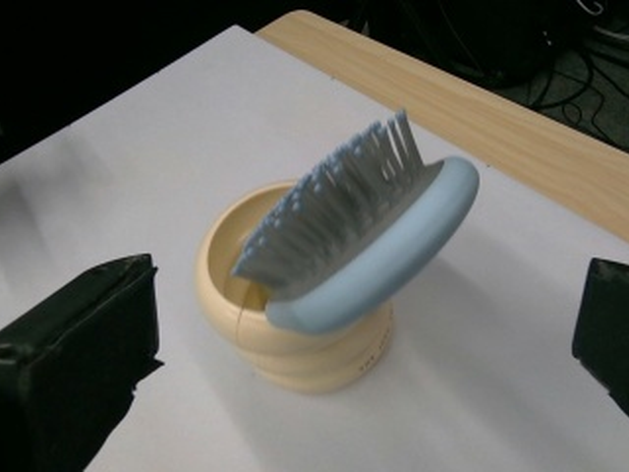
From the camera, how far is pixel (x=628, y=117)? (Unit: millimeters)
1231
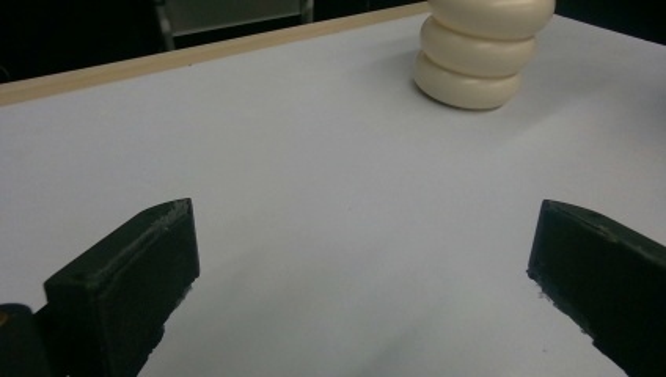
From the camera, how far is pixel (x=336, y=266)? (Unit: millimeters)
190
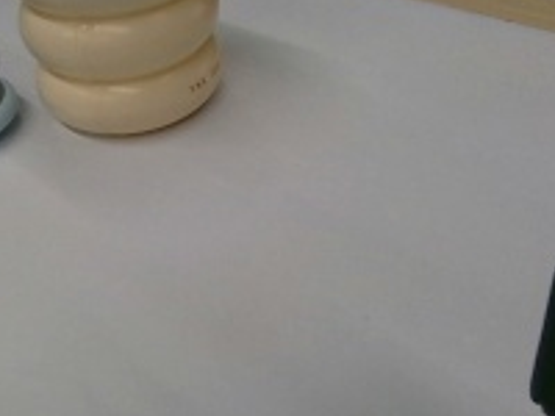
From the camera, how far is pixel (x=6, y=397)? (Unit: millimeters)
197
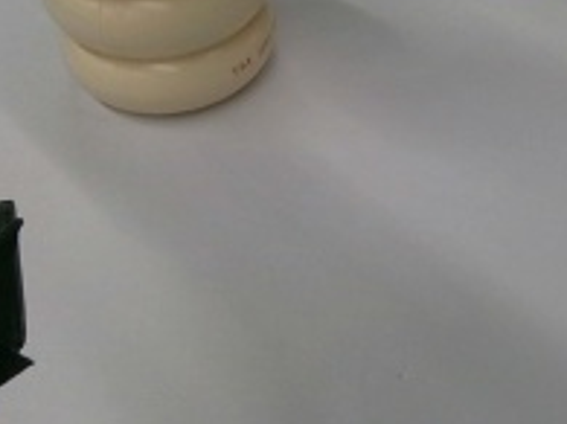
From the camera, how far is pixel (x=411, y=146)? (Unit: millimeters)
276
